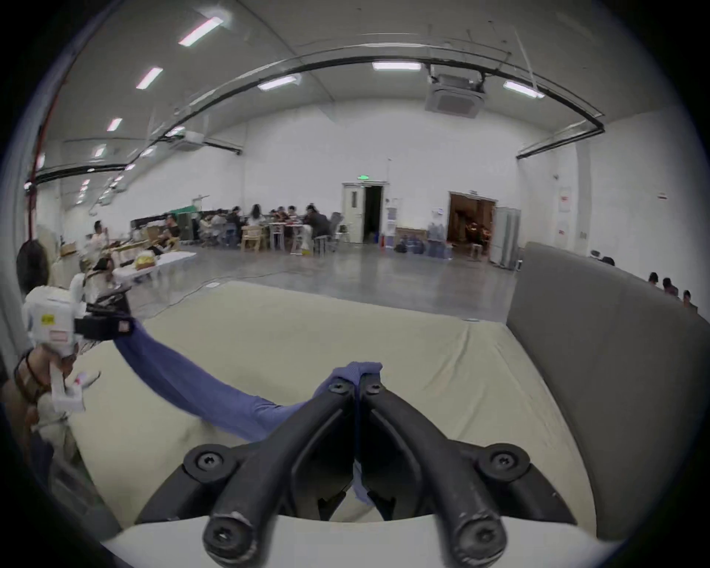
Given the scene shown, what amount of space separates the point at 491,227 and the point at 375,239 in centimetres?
393.4

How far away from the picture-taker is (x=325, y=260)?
464.2 cm

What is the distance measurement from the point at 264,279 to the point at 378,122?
595.0cm

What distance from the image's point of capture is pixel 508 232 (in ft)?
16.403

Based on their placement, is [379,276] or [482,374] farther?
[379,276]

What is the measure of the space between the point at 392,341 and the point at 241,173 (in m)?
9.069

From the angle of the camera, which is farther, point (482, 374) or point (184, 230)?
point (184, 230)

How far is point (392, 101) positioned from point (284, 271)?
6302 mm

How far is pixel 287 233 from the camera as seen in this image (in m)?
5.479

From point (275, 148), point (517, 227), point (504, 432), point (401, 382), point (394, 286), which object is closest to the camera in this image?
point (504, 432)

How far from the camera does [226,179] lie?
22.783 ft

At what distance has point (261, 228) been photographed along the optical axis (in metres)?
5.003

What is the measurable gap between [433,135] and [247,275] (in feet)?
21.120

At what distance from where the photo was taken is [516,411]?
46.2cm

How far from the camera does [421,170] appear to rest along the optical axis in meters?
5.650

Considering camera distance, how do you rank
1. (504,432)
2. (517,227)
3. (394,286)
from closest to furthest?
(504,432) → (394,286) → (517,227)

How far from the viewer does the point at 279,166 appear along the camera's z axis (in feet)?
21.579

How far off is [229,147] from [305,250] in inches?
231.10

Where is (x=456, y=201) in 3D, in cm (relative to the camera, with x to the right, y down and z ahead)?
(331.1, -269.9, 602.0)

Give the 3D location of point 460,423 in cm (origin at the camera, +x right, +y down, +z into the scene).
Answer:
(30.2, 39.7, 46.7)

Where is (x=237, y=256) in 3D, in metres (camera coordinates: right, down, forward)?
(-2.862, -0.670, 4.570)

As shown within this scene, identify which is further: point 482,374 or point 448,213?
point 448,213

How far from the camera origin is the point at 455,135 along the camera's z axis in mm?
4966
